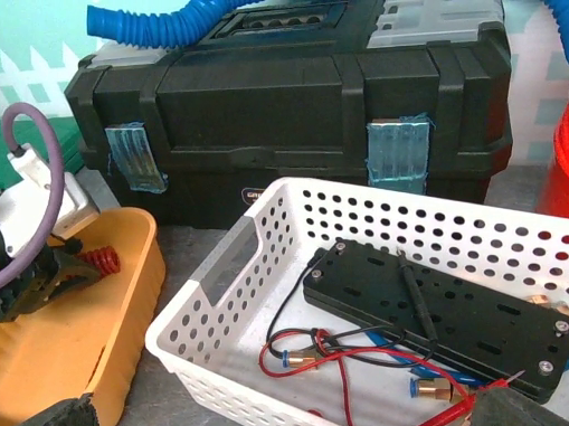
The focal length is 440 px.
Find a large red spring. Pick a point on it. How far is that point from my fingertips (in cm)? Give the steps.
Where the fingertips would meet: pixel (272, 416), depth ≈ 9.6 cm
Large red spring: pixel (104, 257), depth ≈ 44.5 cm
Ahead = object depth − fingertip depth = 44.5 − 9.6 = 34.9 cm
Right of the fingertips ≈ -16.9 cm
Down from the fingertips ≈ -4.2 cm
Total distance = √(ahead² + right² + down²) = √(34.9² + (-16.9)² + (-4.2)²) = 39.0 cm
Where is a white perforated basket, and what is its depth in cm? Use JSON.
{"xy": [521, 254], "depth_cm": 33.0}
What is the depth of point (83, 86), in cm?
39.6
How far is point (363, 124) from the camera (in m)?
0.333
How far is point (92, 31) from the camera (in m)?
0.358
